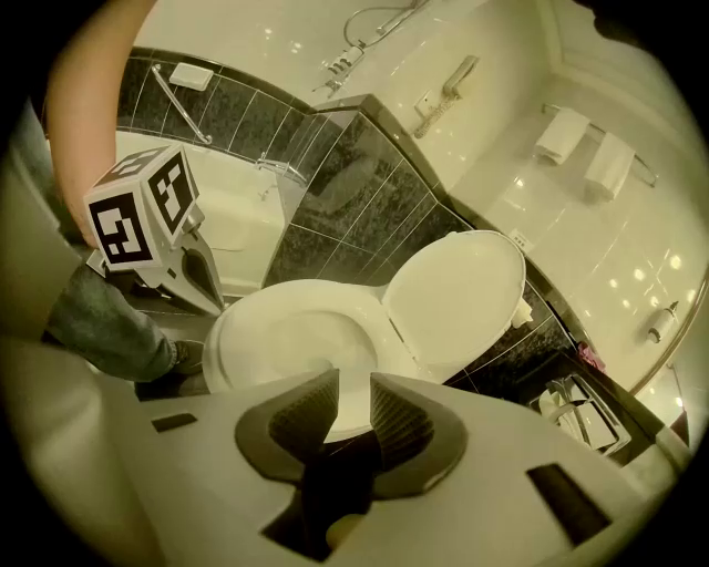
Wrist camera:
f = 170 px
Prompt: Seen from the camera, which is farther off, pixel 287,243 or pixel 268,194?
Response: pixel 268,194

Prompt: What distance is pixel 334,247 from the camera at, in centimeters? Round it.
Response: approx. 71 cm

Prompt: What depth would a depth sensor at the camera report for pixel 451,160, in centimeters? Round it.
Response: approx. 55 cm

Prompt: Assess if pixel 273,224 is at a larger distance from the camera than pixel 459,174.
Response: no

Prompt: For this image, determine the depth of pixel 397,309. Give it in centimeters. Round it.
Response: approx. 54 cm

